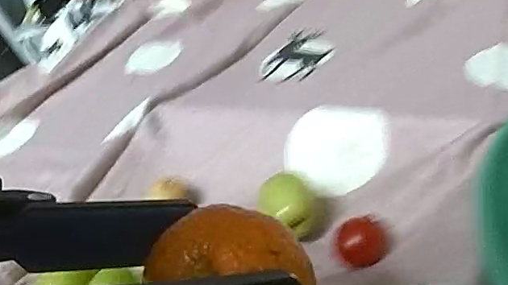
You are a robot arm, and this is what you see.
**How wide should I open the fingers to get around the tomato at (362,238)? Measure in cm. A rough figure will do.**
3

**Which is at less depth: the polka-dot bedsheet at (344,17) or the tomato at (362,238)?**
tomato

